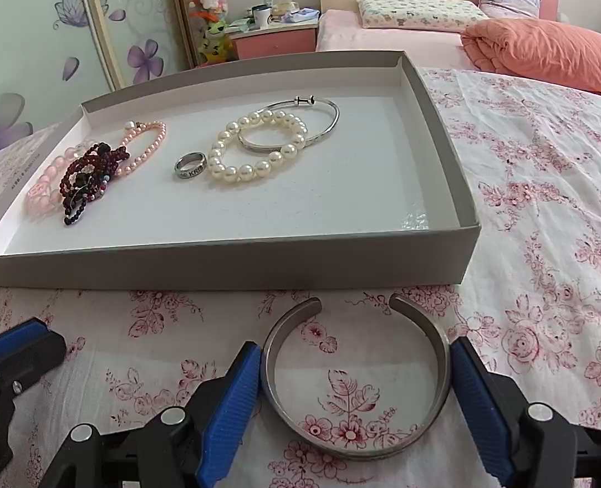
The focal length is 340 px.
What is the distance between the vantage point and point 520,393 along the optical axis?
7.2 cm

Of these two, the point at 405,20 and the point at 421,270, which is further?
the point at 405,20

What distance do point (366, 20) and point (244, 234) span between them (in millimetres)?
1644

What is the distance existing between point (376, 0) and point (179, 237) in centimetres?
186.4

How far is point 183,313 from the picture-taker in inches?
5.74

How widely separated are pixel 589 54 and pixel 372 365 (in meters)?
1.211

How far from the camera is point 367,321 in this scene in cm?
13.1

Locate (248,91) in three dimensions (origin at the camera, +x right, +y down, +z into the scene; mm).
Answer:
(-50, -133, 278)

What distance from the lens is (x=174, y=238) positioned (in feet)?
0.582

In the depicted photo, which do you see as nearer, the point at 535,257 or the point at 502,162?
the point at 535,257

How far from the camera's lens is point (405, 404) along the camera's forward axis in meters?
0.107

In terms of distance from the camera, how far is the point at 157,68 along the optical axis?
1.646m

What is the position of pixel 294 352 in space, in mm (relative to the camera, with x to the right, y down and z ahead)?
(-3, 41, 127)

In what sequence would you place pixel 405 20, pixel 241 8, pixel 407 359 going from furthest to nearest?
pixel 241 8, pixel 405 20, pixel 407 359

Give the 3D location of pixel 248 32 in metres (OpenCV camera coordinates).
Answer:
(-0.329, -1.144, 1.602)

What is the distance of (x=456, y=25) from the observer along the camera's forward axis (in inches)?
50.59

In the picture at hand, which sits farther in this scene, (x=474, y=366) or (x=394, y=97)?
(x=394, y=97)

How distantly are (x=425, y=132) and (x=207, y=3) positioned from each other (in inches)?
79.80

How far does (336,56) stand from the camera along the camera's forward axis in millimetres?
254

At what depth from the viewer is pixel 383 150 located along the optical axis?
201 mm

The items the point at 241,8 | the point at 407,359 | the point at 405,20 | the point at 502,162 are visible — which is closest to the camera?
the point at 407,359

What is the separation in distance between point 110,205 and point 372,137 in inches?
7.16

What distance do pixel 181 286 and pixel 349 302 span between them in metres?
0.075
